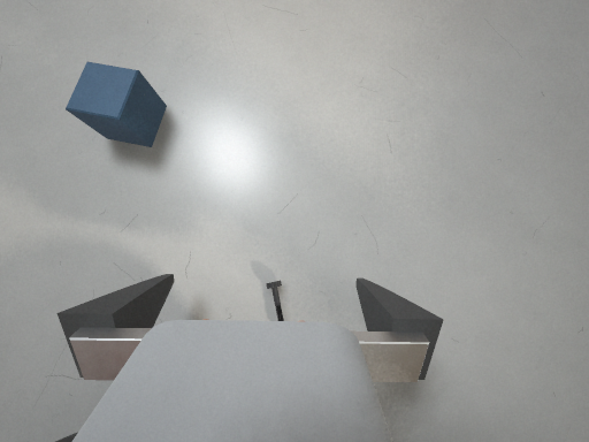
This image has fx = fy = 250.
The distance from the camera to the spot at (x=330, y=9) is 21.2 cm.
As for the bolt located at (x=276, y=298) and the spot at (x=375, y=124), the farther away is the spot at (x=375, y=124).
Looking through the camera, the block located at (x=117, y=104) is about 15.5 cm away.
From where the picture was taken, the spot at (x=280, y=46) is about 20.6 cm away.
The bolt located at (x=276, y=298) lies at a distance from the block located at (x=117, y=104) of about 15.6 cm.
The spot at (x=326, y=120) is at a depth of 19.0 cm.
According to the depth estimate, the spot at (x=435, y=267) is 16.5 cm from the camera.
